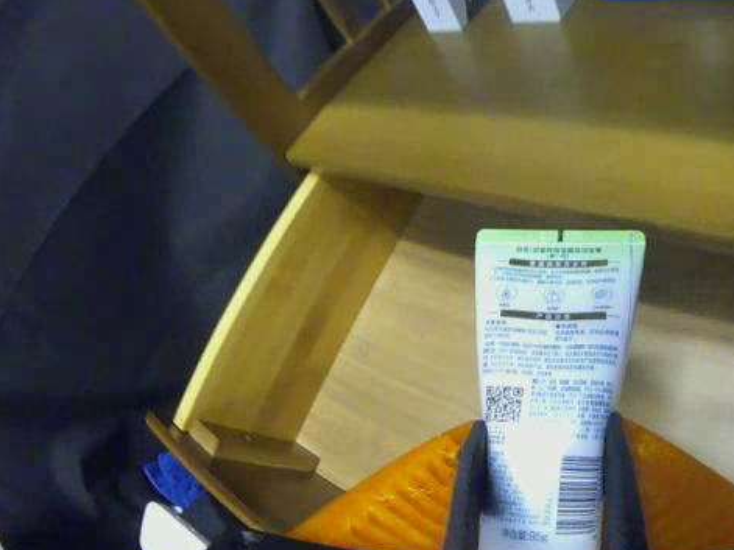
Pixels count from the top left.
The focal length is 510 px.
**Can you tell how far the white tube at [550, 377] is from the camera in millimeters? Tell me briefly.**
Estimated at 126 mm.

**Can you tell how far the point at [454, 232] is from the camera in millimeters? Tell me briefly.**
Estimated at 375 mm.

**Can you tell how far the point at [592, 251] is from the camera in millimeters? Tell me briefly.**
Estimated at 117 mm.

